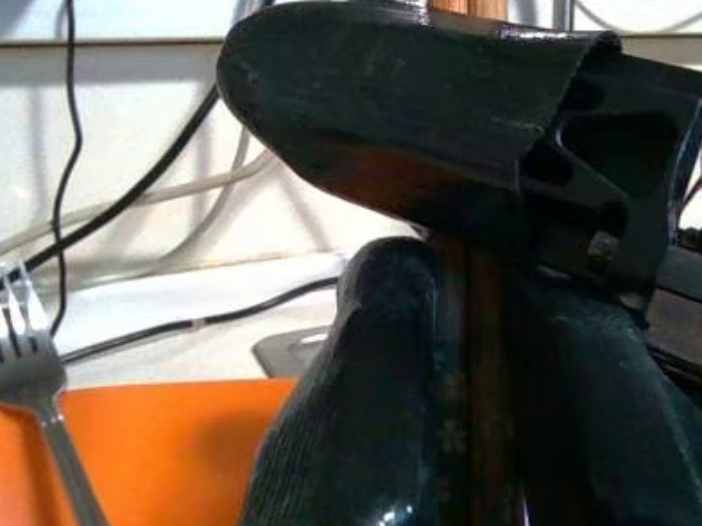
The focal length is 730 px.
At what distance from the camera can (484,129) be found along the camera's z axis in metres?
0.085

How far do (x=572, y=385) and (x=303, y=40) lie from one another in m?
0.064

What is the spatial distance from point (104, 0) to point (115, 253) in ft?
0.573

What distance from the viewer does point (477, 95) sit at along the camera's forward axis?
8.7 cm

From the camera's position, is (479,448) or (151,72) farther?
(151,72)

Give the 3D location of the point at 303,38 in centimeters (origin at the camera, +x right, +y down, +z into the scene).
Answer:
(-0.7, -3.3, 10.4)

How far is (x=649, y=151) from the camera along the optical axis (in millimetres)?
83

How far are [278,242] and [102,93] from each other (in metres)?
0.168

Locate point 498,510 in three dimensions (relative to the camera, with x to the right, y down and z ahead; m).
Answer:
(0.017, 0.028, 0.082)

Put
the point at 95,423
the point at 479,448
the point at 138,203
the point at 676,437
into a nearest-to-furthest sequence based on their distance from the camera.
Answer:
the point at 676,437, the point at 479,448, the point at 95,423, the point at 138,203

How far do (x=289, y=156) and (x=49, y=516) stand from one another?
0.663ft

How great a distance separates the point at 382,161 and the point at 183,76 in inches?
17.91

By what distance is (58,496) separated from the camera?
0.259 metres

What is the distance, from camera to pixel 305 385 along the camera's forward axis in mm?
71

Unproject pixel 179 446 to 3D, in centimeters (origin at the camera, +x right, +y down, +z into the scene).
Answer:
(-6.1, 6.5, 26.9)

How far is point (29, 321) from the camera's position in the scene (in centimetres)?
29.7

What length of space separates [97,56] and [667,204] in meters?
0.480

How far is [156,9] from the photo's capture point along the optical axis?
0.472 metres

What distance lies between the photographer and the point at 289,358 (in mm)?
468

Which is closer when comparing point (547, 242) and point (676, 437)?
point (676, 437)

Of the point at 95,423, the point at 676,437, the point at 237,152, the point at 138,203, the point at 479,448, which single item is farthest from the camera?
the point at 237,152

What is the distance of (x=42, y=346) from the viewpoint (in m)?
0.289

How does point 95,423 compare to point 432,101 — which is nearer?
point 432,101
